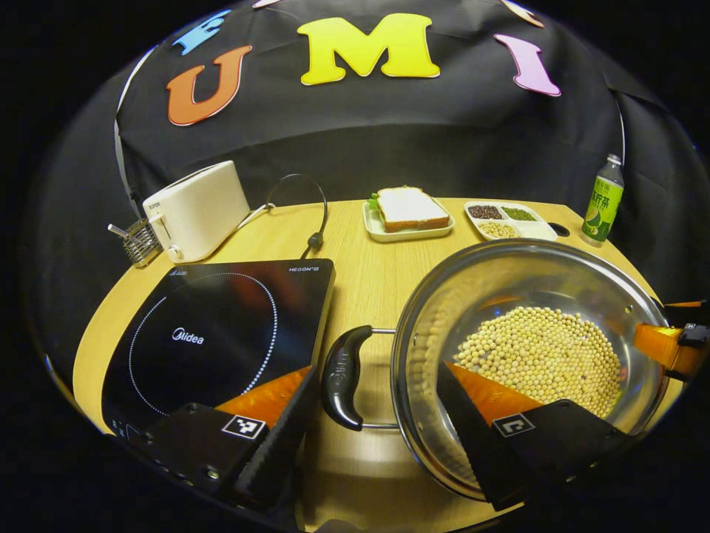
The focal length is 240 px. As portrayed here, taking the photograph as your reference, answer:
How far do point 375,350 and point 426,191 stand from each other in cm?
51.2

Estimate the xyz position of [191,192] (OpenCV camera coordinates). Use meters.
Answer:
(-0.287, -0.145, 0.319)

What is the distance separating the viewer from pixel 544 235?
303mm

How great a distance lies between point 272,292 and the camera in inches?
8.62

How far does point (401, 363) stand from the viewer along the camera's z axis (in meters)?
0.122

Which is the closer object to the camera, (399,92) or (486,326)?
(486,326)

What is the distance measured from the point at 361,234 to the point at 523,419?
14.05 inches

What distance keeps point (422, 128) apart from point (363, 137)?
0.148 m

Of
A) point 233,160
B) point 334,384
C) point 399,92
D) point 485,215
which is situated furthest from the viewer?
point 233,160

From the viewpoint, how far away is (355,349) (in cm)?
14.4

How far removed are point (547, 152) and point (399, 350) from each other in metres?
0.728

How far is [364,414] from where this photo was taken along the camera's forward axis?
157 mm

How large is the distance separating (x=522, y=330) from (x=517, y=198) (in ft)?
1.806

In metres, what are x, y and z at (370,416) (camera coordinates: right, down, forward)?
(0.008, 0.136, 0.154)

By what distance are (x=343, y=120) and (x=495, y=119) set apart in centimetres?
38.5

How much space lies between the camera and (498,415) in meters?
0.070

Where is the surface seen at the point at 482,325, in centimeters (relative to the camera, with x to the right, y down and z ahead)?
(11.7, 6.2, 19.0)

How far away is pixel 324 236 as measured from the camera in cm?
39.5

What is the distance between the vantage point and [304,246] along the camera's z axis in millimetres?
376

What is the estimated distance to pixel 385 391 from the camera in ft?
0.563

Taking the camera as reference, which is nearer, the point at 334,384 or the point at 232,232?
the point at 334,384

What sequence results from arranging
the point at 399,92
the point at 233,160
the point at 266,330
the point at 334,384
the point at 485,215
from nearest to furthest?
the point at 334,384 → the point at 266,330 → the point at 485,215 → the point at 399,92 → the point at 233,160
